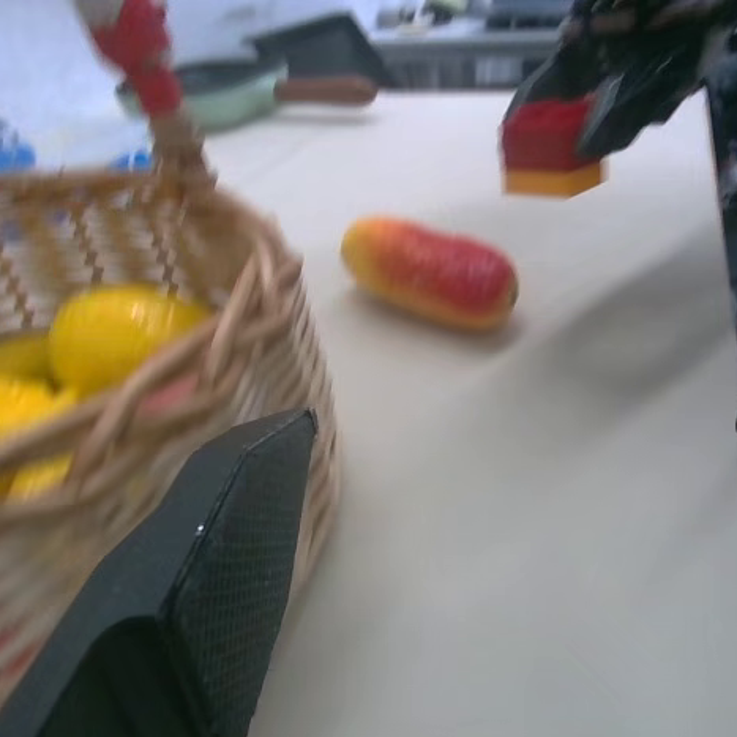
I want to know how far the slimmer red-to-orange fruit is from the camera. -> 32.2 cm
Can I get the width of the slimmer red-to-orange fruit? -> 4.8 cm
